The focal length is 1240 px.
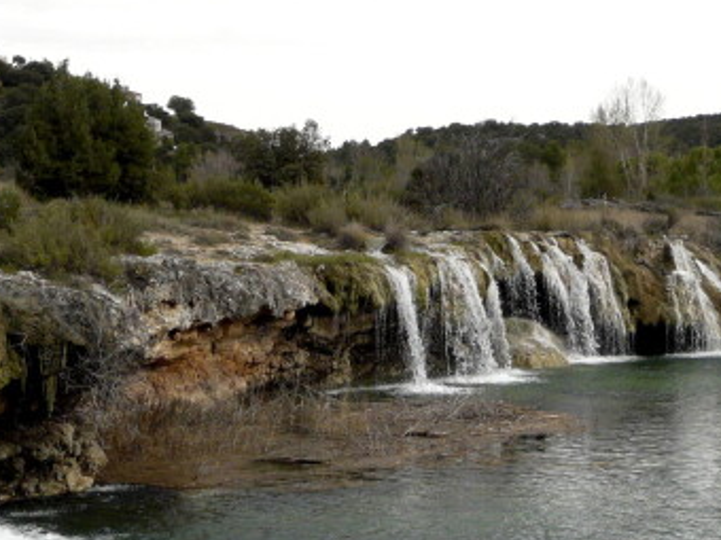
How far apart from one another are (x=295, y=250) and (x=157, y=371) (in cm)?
555

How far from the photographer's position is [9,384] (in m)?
16.3

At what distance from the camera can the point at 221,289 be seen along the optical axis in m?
21.3

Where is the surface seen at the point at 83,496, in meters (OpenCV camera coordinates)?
(-3.50, 2.88, 16.09)

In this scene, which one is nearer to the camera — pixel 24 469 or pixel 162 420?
pixel 24 469

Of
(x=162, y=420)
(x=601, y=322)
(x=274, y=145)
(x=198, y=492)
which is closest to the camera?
(x=198, y=492)

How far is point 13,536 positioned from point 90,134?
57.0ft

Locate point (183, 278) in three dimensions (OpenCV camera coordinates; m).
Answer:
(-2.93, 0.13, 20.81)

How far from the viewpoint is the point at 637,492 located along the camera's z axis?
15.6 metres

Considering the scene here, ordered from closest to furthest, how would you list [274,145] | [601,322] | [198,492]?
1. [198,492]
2. [601,322]
3. [274,145]

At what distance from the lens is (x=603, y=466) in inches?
671

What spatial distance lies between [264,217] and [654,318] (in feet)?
33.1

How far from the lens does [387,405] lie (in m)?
21.7

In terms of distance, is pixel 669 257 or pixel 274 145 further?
pixel 274 145

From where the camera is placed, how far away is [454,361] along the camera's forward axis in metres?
26.0

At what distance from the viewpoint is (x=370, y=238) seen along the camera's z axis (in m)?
28.1

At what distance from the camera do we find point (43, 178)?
30.0m

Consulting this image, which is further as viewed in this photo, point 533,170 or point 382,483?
point 533,170

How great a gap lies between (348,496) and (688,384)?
11507 mm

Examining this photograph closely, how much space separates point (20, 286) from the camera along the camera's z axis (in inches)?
692

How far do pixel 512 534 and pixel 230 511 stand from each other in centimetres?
350

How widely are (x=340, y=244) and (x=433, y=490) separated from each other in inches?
490

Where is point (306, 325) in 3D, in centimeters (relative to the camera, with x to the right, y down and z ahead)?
(-101, 103, 2350)
